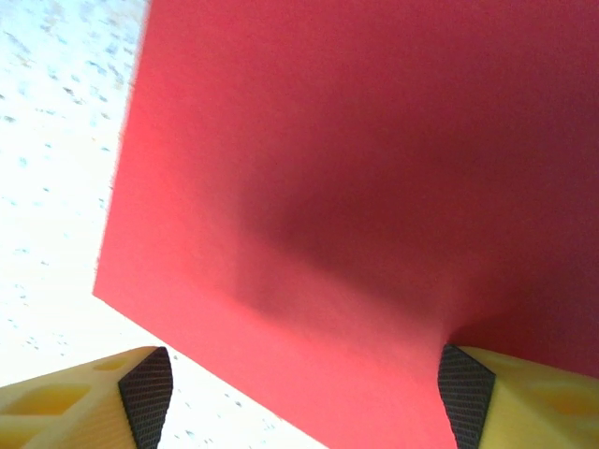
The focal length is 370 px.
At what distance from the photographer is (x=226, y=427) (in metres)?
0.13

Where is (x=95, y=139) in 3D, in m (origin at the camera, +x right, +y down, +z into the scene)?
(-0.064, -0.028, 0.113)

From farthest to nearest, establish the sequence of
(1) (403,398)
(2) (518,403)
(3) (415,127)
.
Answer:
(1) (403,398) > (3) (415,127) > (2) (518,403)

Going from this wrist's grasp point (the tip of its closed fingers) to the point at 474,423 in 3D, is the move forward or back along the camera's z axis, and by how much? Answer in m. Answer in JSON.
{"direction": "back", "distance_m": 0.017}

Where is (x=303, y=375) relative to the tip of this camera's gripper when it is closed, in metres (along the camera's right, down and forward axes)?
(-0.001, 0.011, 0.019)

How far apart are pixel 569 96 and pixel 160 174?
0.10 m

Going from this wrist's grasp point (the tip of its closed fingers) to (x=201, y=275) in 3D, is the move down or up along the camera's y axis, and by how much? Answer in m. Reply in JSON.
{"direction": "up", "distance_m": 0.020}

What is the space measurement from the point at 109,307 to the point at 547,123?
0.14 m

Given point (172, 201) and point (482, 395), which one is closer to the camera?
point (482, 395)

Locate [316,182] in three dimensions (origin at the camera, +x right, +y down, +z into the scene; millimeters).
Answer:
(4, -11, 93)

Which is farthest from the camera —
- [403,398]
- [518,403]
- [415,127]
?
[403,398]

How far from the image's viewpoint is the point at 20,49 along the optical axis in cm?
11.3

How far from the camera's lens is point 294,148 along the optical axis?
9.2cm

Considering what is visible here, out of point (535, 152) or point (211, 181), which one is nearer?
point (535, 152)

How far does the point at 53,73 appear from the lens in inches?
4.38

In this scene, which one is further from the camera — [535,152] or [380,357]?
[380,357]

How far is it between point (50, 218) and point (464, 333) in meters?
0.14

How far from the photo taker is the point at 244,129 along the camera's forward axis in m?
0.09

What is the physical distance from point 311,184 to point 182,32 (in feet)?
0.16

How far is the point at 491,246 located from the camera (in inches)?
3.31

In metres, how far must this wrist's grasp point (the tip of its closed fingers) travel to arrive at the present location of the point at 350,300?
0.02

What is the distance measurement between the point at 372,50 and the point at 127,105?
71 millimetres

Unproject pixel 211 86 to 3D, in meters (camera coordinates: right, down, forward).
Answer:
(-0.023, -0.037, 0.094)

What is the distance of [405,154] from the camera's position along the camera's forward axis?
0.08m

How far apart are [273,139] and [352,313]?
51 millimetres

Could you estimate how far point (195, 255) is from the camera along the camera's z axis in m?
0.11

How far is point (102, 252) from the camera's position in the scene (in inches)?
4.93
